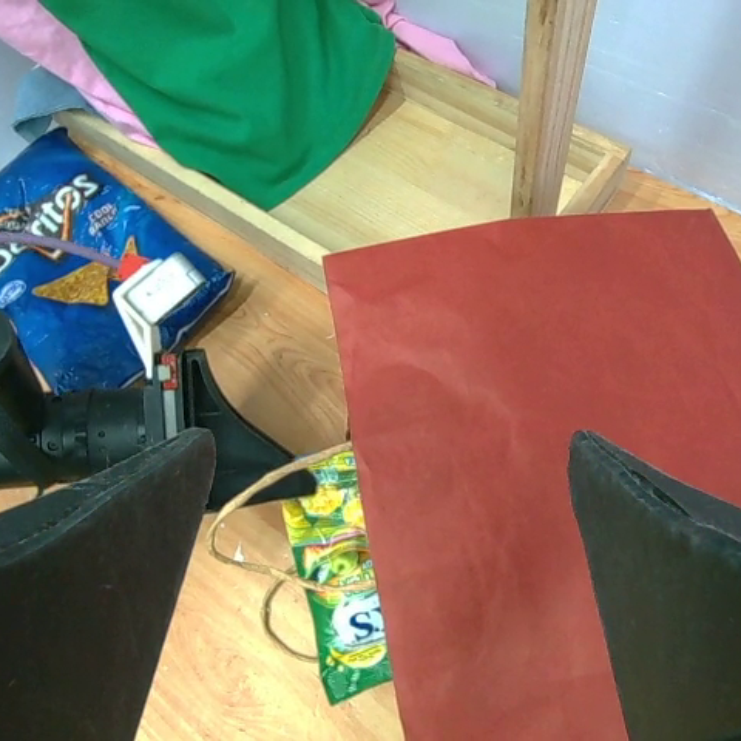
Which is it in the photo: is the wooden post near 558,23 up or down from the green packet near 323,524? up
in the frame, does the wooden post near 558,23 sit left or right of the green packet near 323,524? right
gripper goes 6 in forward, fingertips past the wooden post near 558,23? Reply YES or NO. NO
